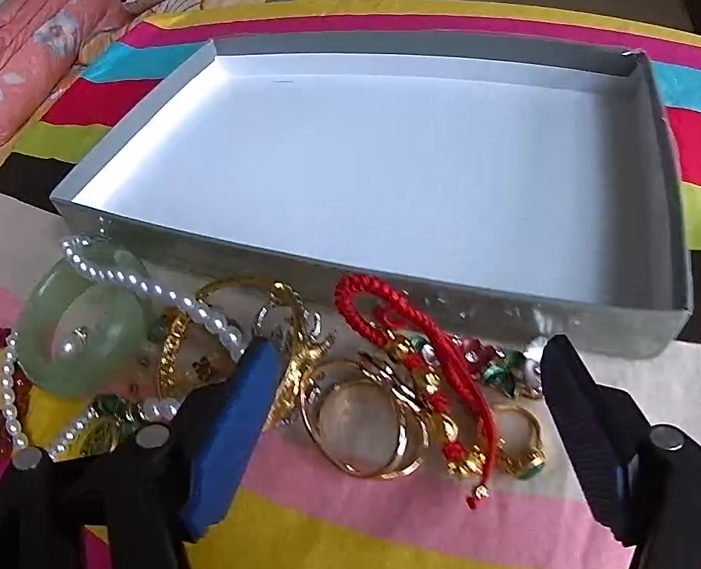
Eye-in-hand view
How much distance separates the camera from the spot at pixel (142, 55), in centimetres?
Maybe 40.5 centimetres.
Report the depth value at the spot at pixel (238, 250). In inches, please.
Its depth is about 6.5 inches.
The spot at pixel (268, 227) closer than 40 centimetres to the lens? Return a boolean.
true
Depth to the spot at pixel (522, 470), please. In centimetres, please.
The spot at pixel (522, 470) sits about 12.4 centimetres away.
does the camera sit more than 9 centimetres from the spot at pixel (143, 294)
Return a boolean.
true
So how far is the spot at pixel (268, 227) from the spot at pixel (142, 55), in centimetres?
approx 33.8 centimetres
